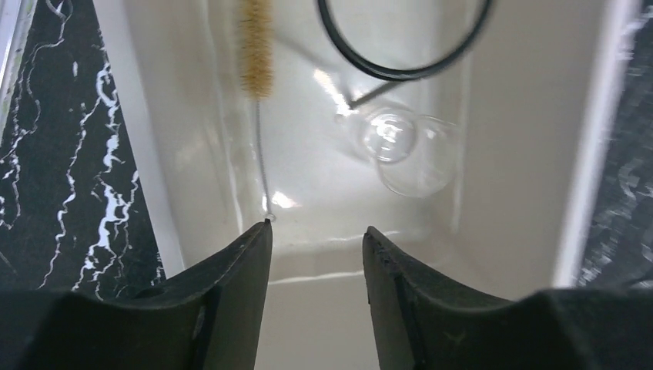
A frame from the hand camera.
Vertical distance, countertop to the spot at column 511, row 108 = 3.7 in
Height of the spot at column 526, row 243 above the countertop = 4.8 in
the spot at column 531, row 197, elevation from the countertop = 4.7 in
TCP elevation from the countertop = 6.0 in
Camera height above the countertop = 11.3 in
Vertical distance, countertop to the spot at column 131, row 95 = 5.7 in
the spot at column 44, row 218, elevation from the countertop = 0.0 in
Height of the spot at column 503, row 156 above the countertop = 3.6 in
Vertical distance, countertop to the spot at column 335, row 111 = 0.0 in
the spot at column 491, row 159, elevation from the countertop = 3.1 in
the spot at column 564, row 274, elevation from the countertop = 5.7 in
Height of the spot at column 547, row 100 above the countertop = 4.7 in
